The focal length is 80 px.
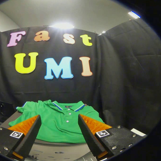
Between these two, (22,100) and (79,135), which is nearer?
(79,135)

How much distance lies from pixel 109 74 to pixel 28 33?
1315 mm

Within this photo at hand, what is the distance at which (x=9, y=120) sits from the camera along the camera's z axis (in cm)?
16.5

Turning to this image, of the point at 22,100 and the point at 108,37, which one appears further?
the point at 108,37

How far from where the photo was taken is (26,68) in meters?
0.768

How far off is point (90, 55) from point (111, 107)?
81.6 centimetres

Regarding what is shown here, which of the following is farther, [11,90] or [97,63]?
[97,63]

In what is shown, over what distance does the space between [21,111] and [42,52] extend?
2.851 feet

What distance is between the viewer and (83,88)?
996mm

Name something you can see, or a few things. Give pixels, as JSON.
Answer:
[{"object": "grey platform", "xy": [58, 146]}]

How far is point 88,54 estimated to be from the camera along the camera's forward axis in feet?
3.397

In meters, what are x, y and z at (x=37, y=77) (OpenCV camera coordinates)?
(-0.499, -0.045, 0.820)

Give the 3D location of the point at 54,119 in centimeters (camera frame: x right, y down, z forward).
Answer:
(-8.7, 17.0, 24.3)

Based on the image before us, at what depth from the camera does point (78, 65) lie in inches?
38.55

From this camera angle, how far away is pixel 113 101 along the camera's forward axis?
2.746ft

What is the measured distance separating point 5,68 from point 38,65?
458 mm

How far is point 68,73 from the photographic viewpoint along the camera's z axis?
933mm

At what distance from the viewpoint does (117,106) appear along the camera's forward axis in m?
0.774
